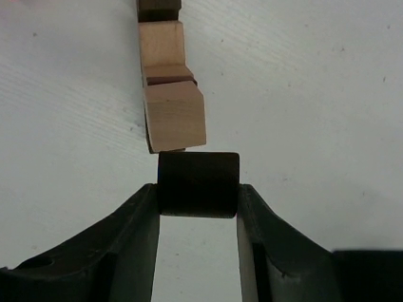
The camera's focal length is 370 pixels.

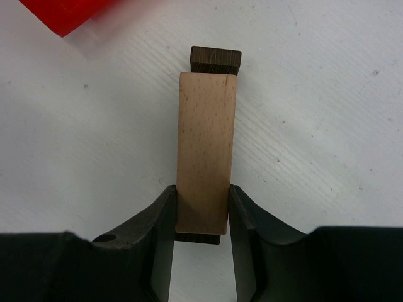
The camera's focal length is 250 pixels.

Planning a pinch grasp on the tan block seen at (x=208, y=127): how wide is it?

3.0 cm

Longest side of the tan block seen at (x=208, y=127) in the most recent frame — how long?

I'd put the tan block seen at (x=208, y=127) in the most recent frame at 9.1 cm.

